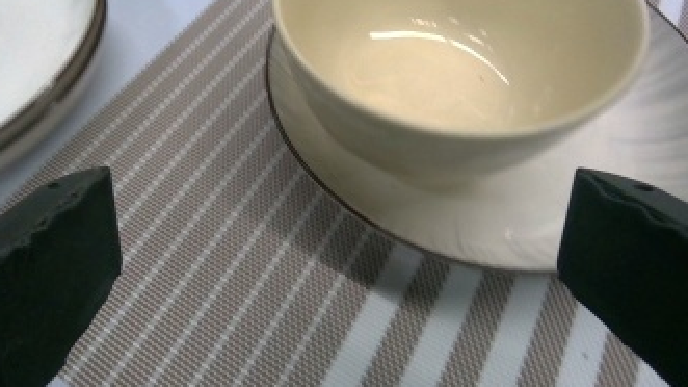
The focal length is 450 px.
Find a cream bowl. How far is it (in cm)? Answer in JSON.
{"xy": [460, 30], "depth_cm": 21.2}
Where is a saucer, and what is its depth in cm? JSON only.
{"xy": [668, 136], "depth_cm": 18.2}
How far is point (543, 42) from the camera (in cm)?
18.4
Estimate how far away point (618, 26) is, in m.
0.150
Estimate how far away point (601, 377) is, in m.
0.152
